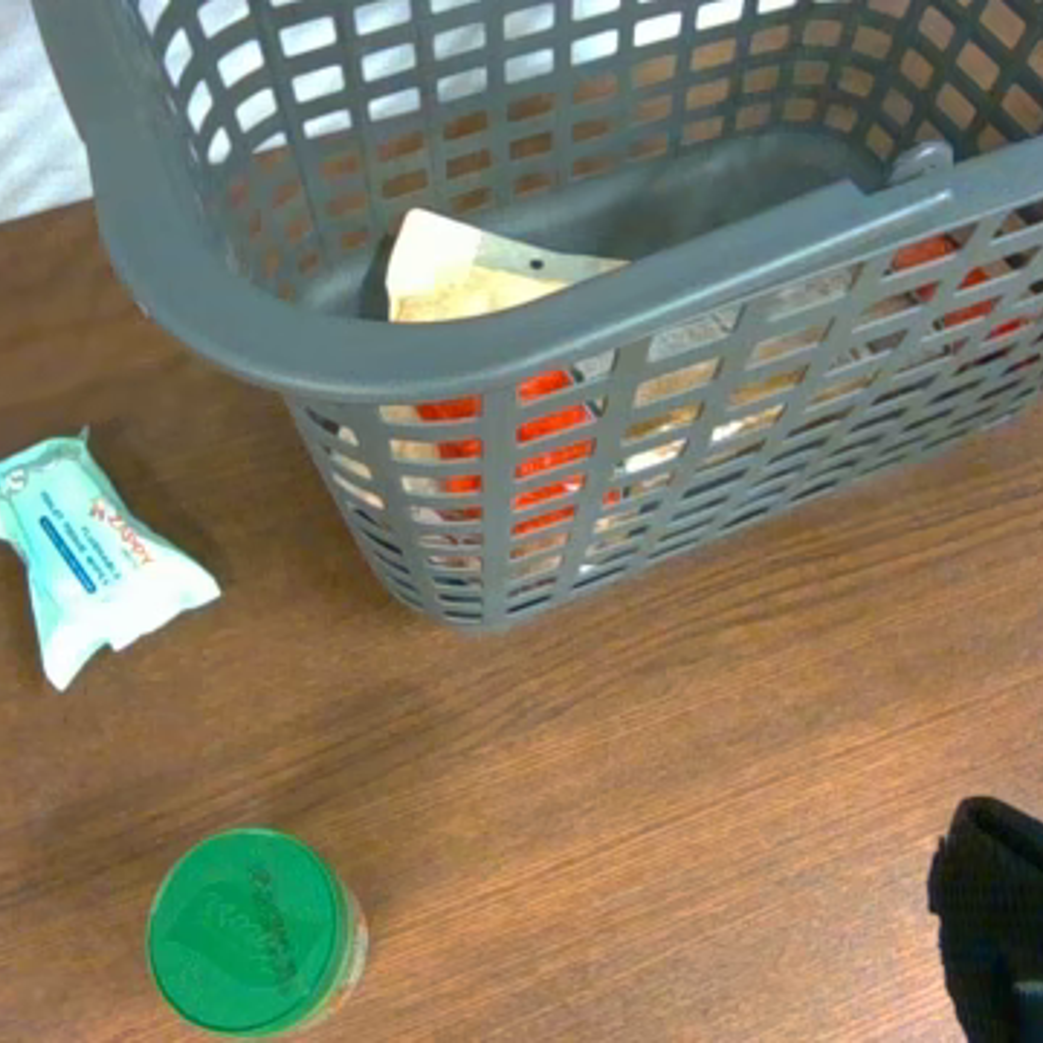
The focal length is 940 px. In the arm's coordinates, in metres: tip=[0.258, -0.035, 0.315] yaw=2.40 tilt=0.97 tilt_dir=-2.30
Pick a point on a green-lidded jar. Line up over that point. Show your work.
Green-lidded jar: pixel (253, 922)
Spot straight below the gripper: (498, 1002)
Offset right in the picture ≈ -0.083 m
Offset up in the picture ≈ 0.021 m
Picture right, in the arm's axes = (cos(yaw), sin(yaw)) = (cos(2.40), sin(2.40)) = (-0.737, 0.675)
Picture up, in the arm's axes = (-sin(yaw), cos(yaw)) = (-0.675, -0.737)
Move = offset right × picture right + offset up × picture up = -0.083 × (-0.737, 0.675) + 0.021 × (-0.675, -0.737) = (0.047, -0.072) m
New position = tip + move = (0.258, -0.035) + (0.047, -0.072) = (0.305, -0.107) m
Distance to move = √(0.047² + (-0.072)²) = 0.086 m
Already lined up (within 0.02 m)? 0.086 ≥ 0.02, so no
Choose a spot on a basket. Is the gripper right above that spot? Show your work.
Basket: pixel (902, 186)
Spot straight below the gripper: (498, 1002)
Offset right in the picture ≈ 0.091 m
Offset up in the picture ≈ 0.147 m
Picture right, in the arm's axes = (cos(yaw), sin(yaw)) = (cos(2.40), sin(2.40)) = (-0.737, 0.675)
Picture up, in the arm's axes = (-sin(yaw), cos(yaw)) = (-0.675, -0.737)
Move = offset right × picture right + offset up × picture up = 0.091 × (-0.737, 0.675) + 0.147 × (-0.675, -0.737) = (-0.166, -0.047) m
New position = tip + move = (0.258, -0.035) + (-0.166, -0.047) = (0.092, -0.082) m
Distance to move = √((-0.166)² + (-0.047)²) = 0.173 m
Lined up (within 0.02 m)? 0.173 ≥ 0.02, so no
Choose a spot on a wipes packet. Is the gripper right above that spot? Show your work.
Wipes packet: pixel (117, 580)
Spot straight below the gripper: (498, 1002)
Offset right in the picture ≈ -0.178 m
Offset up in the picture ≈ 0.175 m
Picture right, in the arm's axes = (cos(yaw), sin(yaw)) = (cos(2.40), sin(2.40)) = (-0.737, 0.675)
Picture up, in the arm's axes = (-sin(yaw), cos(yaw)) = (-0.675, -0.737)
Move = offset right × picture right + offset up × picture up = -0.178 × (-0.737, 0.675) + 0.175 × (-0.675, -0.737) = (0.013, -0.249) m
New position = tip + move = (0.258, -0.035) + (0.013, -0.249) = (0.271, -0.284) m
Distance to move = √(0.013² + (-0.249)²) = 0.249 m
Lined up (within 0.02 m)? 0.249 ≥ 0.02, so no
